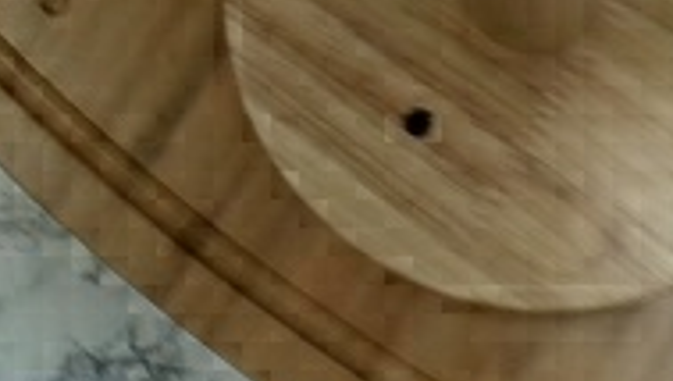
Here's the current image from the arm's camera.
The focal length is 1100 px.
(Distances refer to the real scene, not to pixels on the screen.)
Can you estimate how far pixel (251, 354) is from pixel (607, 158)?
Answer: 3.8 in
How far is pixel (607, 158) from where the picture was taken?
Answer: 9.3 in
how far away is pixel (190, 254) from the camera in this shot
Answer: 10.7 in
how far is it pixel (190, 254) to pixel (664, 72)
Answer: 4.7 in
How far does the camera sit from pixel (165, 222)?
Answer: 10.8 in
